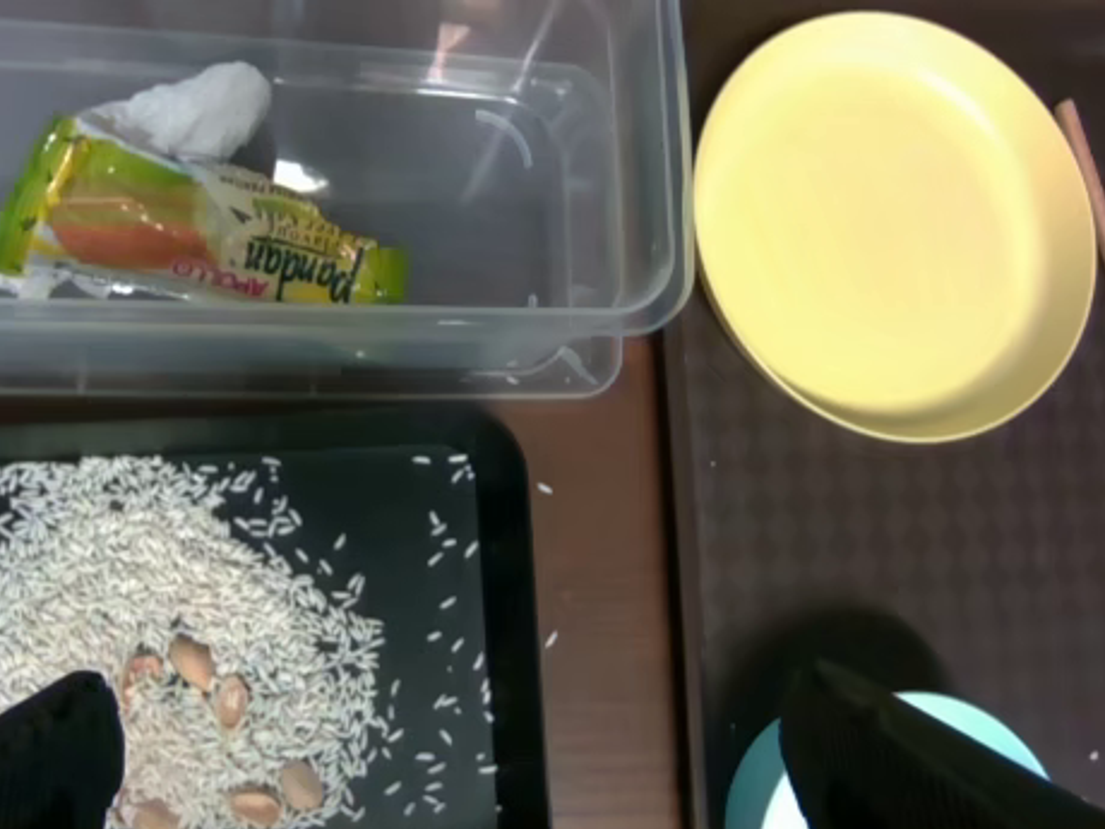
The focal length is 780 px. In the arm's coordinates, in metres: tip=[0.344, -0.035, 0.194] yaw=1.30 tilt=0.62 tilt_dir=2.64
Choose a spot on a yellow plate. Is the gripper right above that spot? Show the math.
Yellow plate: at (894, 219)
Where the gripper would land: (351, 601)
Gap right in the image ≈ 0.234 m
Gap up in the image ≈ 0.166 m
Image right, in the arm's axes = (cos(yaw), sin(yaw)) = (cos(1.30), sin(1.30)) = (0.267, 0.964)
Image up, in the arm's axes = (-sin(yaw), cos(yaw)) = (-0.964, 0.267)
Move = gap right × image right + gap up × image up = 0.234 × (0.267, 0.964) + 0.166 × (-0.964, 0.267) = (-0.098, 0.270) m
Target = tip + move = (0.344, -0.035) + (-0.098, 0.270) = (0.246, 0.235) m
Distance to move = √((-0.098)² + 0.270²) = 0.287 m
Lined up (within 0.02 m)? 0.287 ≥ 0.02, so no
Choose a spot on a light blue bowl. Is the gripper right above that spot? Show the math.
Light blue bowl: at (765, 827)
Where the gripper would land: (351, 601)
Gap right in the image ≈ 0.151 m
Gap up in the image ≈ -0.080 m
Image right, in the arm's axes = (cos(yaw), sin(yaw)) = (cos(1.30), sin(1.30)) = (0.267, 0.964)
Image up, in the arm's axes = (-sin(yaw), cos(yaw)) = (-0.964, 0.267)
Move = gap right × image right + gap up × image up = 0.151 × (0.267, 0.964) + (-0.080) × (-0.964, 0.267) = (0.117, 0.124) m
Target = tip + move = (0.344, -0.035) + (0.117, 0.124) = (0.461, 0.089) m
Distance to move = √(0.117² + 0.124²) = 0.170 m
Lined up (within 0.02 m)? 0.170 ≥ 0.02, so no
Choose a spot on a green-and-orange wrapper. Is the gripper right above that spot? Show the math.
Green-and-orange wrapper: at (118, 217)
Where the gripper would land: (351, 601)
Gap right in the image ≈ -0.082 m
Gap up in the image ≈ 0.128 m
Image right, in the arm's axes = (cos(yaw), sin(yaw)) = (cos(1.30), sin(1.30)) = (0.267, 0.964)
Image up, in the arm's axes = (-sin(yaw), cos(yaw)) = (-0.964, 0.267)
Move = gap right × image right + gap up × image up = -0.082 × (0.267, 0.964) + 0.128 × (-0.964, 0.267) = (-0.145, -0.045) m
Target = tip + move = (0.344, -0.035) + (-0.145, -0.045) = (0.199, -0.080) m
Distance to move = √((-0.145)² + (-0.045)²) = 0.152 m
Lined up (within 0.02 m)? 0.152 ≥ 0.02, so no
